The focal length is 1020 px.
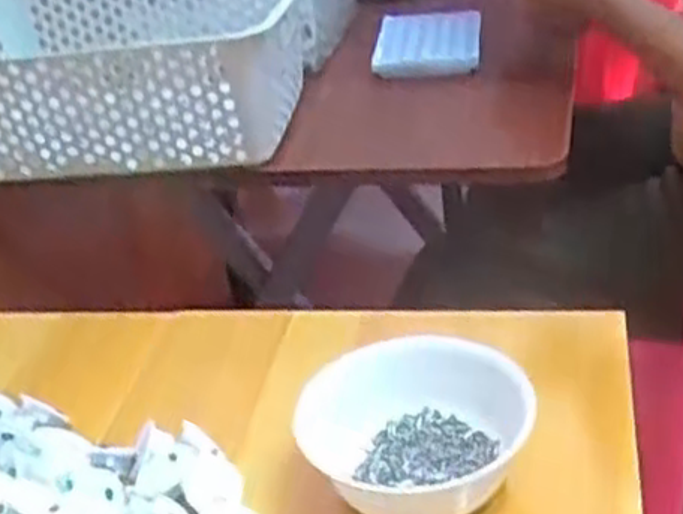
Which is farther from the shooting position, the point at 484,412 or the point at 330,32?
the point at 330,32

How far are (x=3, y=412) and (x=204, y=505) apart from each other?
14.7 centimetres

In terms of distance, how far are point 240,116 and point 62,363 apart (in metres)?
0.22

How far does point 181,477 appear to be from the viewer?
52.4cm

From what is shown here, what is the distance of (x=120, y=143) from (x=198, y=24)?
0.19 meters

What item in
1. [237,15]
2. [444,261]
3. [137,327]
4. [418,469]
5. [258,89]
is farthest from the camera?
[444,261]

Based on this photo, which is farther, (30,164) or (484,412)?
(30,164)

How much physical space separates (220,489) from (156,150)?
0.35m

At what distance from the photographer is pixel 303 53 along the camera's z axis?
0.94 meters

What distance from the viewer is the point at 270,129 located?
2.624ft

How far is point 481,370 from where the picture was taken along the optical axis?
525 mm

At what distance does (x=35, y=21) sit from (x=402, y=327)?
50.1cm

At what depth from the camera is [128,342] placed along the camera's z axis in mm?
700

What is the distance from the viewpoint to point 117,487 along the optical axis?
1.723 ft

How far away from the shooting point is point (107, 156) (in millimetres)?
812

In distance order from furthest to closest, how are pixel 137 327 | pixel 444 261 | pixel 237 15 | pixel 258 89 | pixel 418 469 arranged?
1. pixel 444 261
2. pixel 237 15
3. pixel 258 89
4. pixel 137 327
5. pixel 418 469

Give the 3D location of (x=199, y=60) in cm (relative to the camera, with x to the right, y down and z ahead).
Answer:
(-10.3, -14.3, 74.6)

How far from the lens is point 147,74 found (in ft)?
2.50

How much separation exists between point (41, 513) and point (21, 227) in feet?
2.95

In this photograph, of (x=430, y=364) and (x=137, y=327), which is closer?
(x=430, y=364)

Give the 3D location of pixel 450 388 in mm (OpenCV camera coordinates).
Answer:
(57, 69, 536)

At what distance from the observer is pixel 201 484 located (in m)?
0.53

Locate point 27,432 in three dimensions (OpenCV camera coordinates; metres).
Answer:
(-0.173, 0.097, 0.570)
